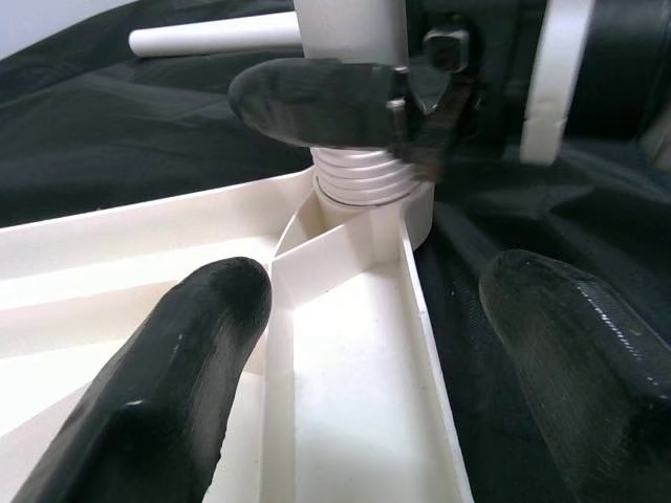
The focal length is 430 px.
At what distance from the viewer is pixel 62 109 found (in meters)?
0.321

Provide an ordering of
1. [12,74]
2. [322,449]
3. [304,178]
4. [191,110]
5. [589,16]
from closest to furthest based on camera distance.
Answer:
[589,16], [322,449], [304,178], [191,110], [12,74]

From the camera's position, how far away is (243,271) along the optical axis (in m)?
0.091

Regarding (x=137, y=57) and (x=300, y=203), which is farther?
(x=137, y=57)

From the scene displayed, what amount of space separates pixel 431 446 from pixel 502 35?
0.377 feet

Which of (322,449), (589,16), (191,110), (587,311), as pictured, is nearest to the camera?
(587,311)

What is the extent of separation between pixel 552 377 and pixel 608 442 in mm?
13

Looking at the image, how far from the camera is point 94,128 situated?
0.291 m

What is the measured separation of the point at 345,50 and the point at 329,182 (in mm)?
51

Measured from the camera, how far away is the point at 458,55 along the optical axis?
0.111 meters

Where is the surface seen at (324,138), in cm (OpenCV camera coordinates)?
(-0.5, -3.5, 13.3)

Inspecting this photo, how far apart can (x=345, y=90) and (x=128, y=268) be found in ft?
0.448

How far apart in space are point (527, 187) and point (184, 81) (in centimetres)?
26.9

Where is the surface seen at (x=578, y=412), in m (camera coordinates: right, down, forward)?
(0.037, 0.025, 0.066)

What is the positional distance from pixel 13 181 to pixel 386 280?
0.239m

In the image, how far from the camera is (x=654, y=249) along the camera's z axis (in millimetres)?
170

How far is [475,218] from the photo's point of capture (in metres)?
0.195

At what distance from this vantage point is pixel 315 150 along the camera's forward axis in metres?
0.159

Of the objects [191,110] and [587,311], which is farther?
[191,110]

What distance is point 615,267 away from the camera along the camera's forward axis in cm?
16.6

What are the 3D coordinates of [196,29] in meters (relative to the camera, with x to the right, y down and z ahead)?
(-0.122, -0.188, 0.358)

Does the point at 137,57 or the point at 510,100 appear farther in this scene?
the point at 137,57

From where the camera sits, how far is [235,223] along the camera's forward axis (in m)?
0.195
